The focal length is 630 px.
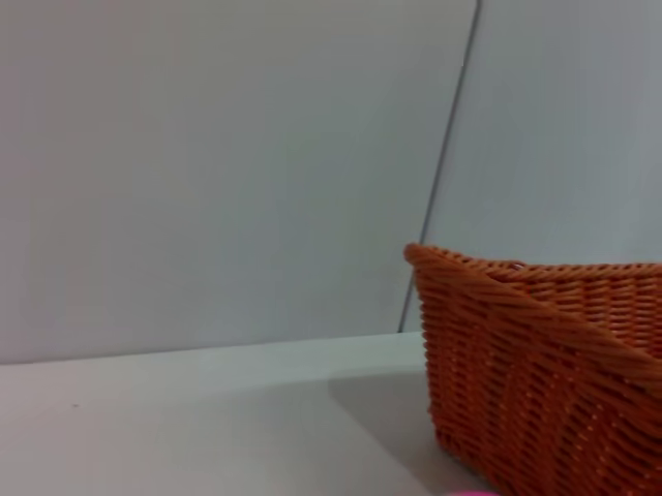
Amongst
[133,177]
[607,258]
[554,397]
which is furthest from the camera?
[607,258]

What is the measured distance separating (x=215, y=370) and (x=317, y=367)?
0.234 feet

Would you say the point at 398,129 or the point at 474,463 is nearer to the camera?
the point at 474,463

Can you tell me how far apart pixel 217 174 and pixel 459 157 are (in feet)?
0.626

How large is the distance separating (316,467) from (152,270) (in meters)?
0.160

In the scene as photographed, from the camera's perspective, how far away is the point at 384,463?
13.48 inches

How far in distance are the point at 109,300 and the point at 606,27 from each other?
0.427 metres

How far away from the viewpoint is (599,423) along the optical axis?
253 mm

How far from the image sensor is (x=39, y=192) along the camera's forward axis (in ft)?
1.156

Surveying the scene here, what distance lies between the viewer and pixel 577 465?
10.47 inches

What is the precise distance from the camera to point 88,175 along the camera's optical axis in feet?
1.179

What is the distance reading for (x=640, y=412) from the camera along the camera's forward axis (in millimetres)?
236

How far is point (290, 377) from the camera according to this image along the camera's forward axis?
0.420m

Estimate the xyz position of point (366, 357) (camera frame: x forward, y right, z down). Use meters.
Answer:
(0.470, 0.032, 0.079)

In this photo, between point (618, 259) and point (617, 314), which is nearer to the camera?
point (617, 314)

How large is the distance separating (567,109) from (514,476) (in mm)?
325

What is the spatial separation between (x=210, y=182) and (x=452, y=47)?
194mm

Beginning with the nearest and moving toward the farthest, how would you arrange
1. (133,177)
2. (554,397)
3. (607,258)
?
(554,397) < (133,177) < (607,258)

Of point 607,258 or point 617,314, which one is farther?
point 607,258

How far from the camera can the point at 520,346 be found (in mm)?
282

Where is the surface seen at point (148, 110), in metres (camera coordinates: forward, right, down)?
(0.362, -0.100, -0.081)

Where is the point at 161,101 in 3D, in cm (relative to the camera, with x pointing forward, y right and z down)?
(36.3, -9.3, -8.6)

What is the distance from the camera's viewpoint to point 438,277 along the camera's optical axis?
1.038 feet
